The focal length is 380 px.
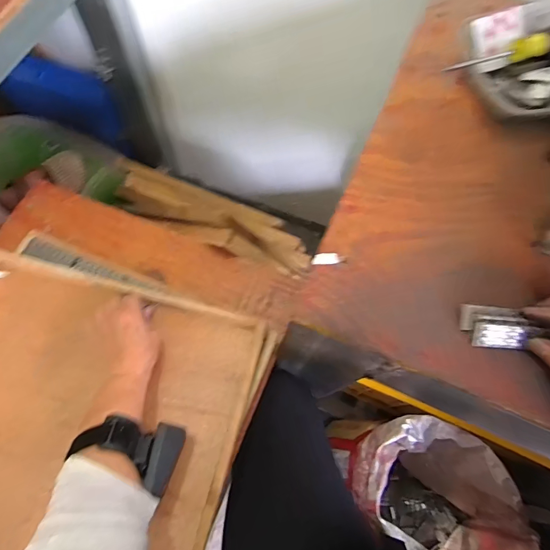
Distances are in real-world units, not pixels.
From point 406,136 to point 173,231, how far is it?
0.378 m

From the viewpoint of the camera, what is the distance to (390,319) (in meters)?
0.330

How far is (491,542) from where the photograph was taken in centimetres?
69.3

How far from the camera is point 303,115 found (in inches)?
31.90

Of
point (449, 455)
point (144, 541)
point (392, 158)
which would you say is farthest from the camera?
point (449, 455)

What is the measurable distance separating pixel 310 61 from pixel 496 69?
40.1cm

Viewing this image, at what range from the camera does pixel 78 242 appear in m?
0.584

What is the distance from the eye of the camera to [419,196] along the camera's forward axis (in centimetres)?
38.9

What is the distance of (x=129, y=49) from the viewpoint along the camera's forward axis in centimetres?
75.7

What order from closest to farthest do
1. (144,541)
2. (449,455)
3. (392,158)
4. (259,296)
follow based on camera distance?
(144,541) < (392,158) < (259,296) < (449,455)

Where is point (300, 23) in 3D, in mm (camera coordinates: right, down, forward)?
(45, -461, 704)

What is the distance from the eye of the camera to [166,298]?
48.5 centimetres

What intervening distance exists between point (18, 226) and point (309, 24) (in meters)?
0.618

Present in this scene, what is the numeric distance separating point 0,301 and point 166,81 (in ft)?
2.004

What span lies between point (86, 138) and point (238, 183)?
43.5 centimetres

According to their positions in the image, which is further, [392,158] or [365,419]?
[365,419]

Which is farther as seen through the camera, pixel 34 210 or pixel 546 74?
pixel 34 210

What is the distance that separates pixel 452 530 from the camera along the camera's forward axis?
0.794 meters

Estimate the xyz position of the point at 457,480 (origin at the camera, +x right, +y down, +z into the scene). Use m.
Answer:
(0.336, 0.381, 0.727)

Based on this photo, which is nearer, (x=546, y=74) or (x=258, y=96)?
(x=546, y=74)

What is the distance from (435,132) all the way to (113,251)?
0.476 meters

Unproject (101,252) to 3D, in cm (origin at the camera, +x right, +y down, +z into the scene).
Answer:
(-27.5, -3.5, 58.7)

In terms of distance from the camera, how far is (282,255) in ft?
2.363
